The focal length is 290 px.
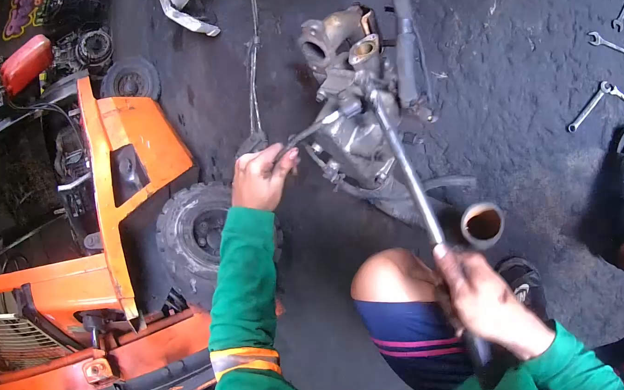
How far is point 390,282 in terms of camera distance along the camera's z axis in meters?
0.392

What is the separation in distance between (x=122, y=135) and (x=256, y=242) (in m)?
1.215

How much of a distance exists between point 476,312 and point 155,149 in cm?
129.9

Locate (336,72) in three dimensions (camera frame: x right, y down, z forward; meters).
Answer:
(0.034, -0.194, 0.424)

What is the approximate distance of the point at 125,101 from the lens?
47.57 inches

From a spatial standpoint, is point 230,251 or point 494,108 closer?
point 230,251

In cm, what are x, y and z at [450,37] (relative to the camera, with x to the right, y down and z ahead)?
(27.9, -33.3, 48.1)

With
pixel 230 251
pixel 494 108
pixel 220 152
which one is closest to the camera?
pixel 230 251

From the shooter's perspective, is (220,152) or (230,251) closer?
(230,251)

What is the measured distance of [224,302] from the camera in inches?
15.03

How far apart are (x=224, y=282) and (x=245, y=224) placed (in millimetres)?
92

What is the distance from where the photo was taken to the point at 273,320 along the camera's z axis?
16.26 inches

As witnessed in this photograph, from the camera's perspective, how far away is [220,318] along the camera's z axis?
373 mm

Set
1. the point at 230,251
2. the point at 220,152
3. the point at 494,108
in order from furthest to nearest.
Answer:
the point at 220,152 > the point at 494,108 > the point at 230,251

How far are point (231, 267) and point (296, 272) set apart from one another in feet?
2.743

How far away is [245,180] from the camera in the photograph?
1.298 feet

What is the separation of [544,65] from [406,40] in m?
0.324

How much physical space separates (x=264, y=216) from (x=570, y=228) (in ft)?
2.083

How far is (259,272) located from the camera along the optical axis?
0.398 meters

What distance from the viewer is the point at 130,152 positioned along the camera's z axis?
3.583 ft

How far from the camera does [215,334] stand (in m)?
0.369

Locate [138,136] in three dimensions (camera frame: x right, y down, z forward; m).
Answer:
(-0.849, -0.267, 1.176)
